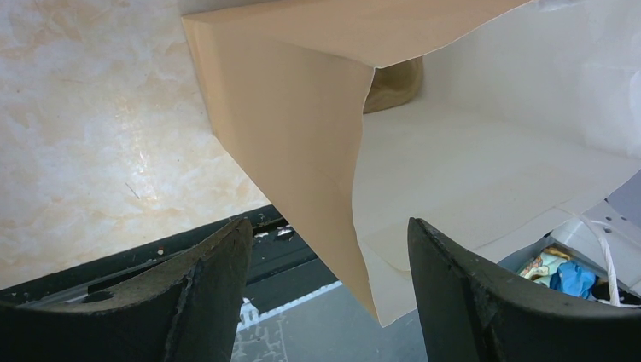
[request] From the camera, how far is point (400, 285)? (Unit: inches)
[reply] ~6.7 inches
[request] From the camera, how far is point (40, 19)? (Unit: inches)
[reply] ~10.6 inches
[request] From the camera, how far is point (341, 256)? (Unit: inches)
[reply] ~6.2 inches
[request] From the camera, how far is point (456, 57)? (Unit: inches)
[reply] ~12.9 inches
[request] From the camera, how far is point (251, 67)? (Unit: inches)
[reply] ~7.5 inches
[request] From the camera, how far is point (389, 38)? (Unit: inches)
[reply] ~4.6 inches
